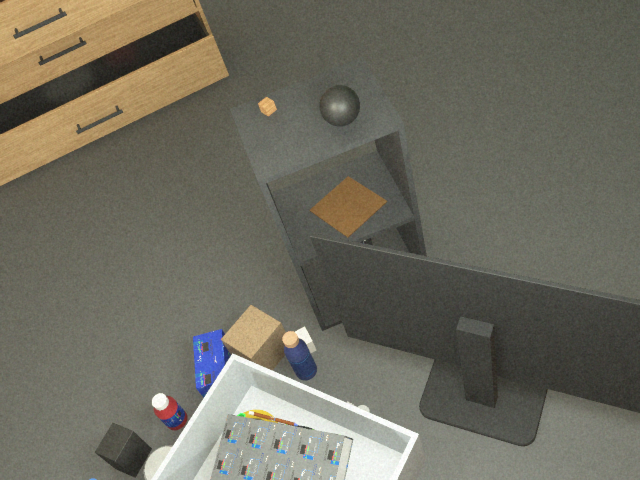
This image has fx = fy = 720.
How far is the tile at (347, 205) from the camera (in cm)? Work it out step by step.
Physical span ~ 10.6 cm
Opposite edges: (329, 223), (367, 188)
Apparent span = sqrt((367 - 329)**2 + (223 - 188)**2) = 52 px
Depth = focal length * physical span / apparent span = 720 * 10.6 / 52 = 146.8 cm
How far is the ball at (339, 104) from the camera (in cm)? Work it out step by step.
Physical span ~ 6.5 cm
Opposite edges: (339, 85), (339, 126)
Apparent span = 126 - 85 = 41 px
Depth = focal length * physical span / apparent span = 720 * 6.5 / 41 = 114.1 cm
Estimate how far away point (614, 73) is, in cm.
180.7
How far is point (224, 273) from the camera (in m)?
1.694
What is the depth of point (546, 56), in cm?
189.6
